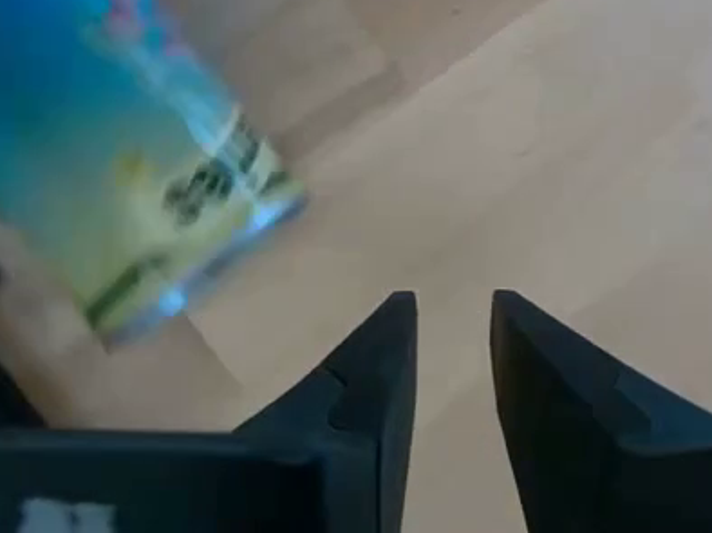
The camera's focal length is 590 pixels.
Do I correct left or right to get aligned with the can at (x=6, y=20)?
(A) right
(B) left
B
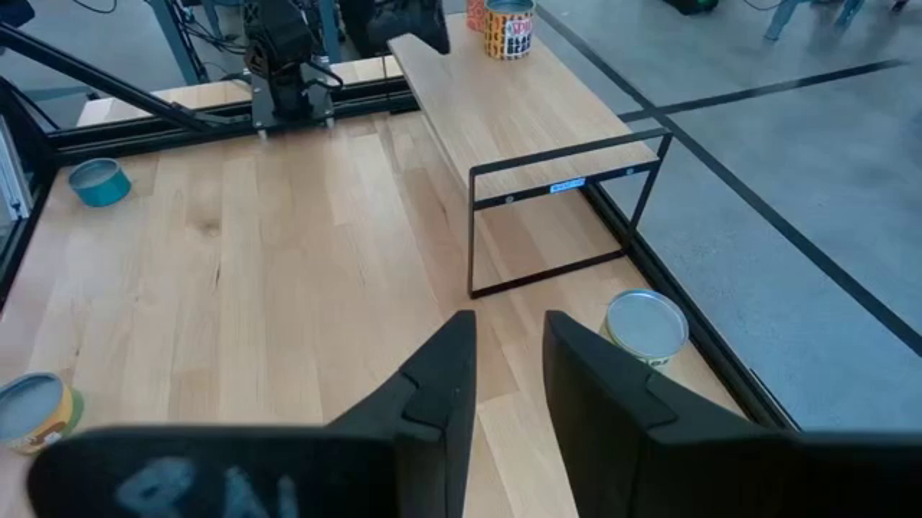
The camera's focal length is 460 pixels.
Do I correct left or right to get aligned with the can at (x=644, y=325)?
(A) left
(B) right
B
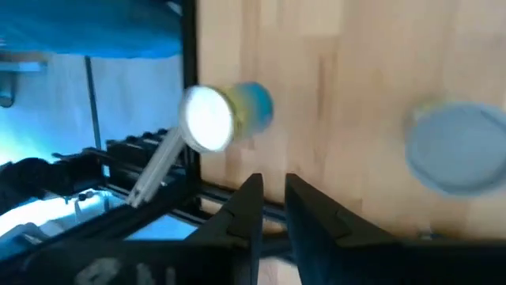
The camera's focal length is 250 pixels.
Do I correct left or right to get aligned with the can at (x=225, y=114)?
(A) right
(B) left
B
